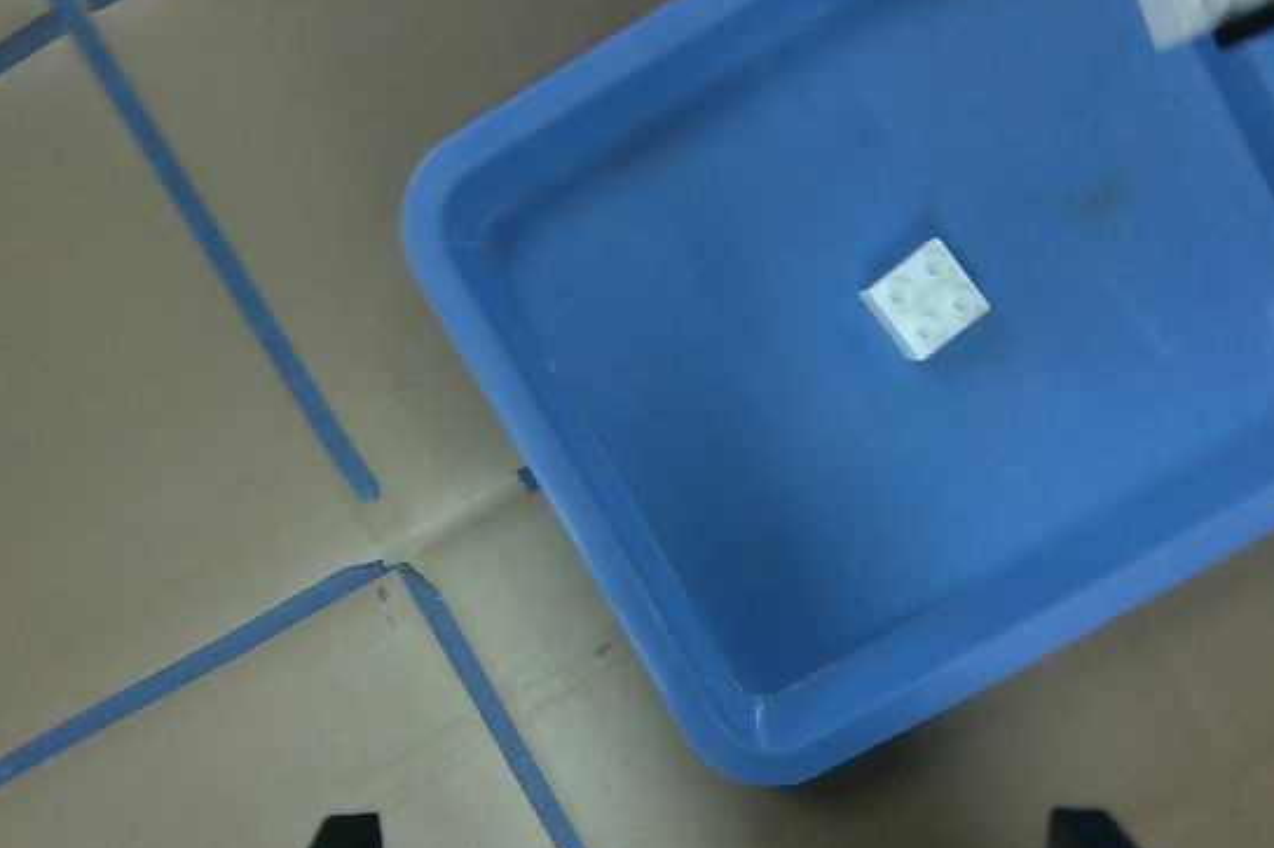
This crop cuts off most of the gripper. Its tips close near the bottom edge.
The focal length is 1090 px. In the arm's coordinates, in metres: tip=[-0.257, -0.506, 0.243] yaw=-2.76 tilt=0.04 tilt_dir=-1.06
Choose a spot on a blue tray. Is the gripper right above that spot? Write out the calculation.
Blue tray: at (834, 532)
Spot straight below the gripper: (677, 533)
Offset right in the picture ≈ 0.062 m
Offset up in the picture ≈ -0.001 m
Picture right, in the arm's axes = (cos(yaw), sin(yaw)) = (cos(-2.76), sin(-2.76)) = (-0.928, -0.372)
Picture up, in the arm's axes = (-sin(yaw), cos(yaw)) = (0.372, -0.928)
Move = offset right × picture right + offset up × picture up = 0.062 × (-0.928, -0.372) + (-0.001) × (0.372, -0.928) = (-0.058, -0.022) m
New position = tip + move = (-0.257, -0.506) + (-0.058, -0.022) = (-0.315, -0.528) m
Length of the move = √((-0.058)² + (-0.022)²) = 0.062 m
Lined up (within 0.02 m)? 0.062 ≥ 0.02, so no
